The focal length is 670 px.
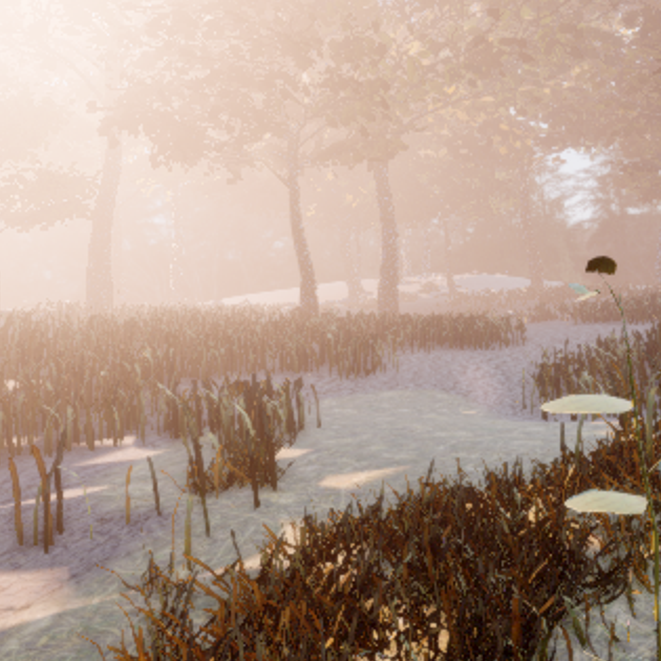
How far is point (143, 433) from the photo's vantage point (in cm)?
1317

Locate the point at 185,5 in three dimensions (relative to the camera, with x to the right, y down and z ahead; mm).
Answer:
(-6406, -14552, 28650)

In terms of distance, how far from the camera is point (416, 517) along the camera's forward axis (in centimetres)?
578

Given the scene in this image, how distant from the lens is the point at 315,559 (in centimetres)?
561

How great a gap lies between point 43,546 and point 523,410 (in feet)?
37.5

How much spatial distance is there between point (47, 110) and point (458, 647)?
41.6m

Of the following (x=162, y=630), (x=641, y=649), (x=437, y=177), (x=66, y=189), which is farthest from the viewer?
(x=437, y=177)

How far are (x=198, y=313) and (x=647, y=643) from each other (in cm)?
3014

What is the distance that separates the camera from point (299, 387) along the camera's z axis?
13552 millimetres

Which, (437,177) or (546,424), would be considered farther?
(437,177)

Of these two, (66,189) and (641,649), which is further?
(66,189)

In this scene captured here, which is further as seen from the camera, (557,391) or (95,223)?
(95,223)

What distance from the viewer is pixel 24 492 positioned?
1028 cm

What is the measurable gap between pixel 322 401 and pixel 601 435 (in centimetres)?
851

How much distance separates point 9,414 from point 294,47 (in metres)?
19.4

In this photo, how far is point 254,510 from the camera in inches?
315

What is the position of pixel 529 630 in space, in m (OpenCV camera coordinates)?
(1.32, 1.93, 4.60)

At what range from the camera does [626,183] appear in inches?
2205

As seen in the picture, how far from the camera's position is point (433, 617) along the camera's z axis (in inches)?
175

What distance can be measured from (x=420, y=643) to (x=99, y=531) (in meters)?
4.58

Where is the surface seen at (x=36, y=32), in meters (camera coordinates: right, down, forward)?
(-15.67, -16.09, 34.98)

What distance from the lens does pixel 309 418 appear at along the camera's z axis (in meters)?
15.0

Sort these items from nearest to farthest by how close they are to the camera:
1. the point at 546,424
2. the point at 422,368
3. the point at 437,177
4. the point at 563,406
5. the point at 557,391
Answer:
1. the point at 563,406
2. the point at 546,424
3. the point at 557,391
4. the point at 422,368
5. the point at 437,177
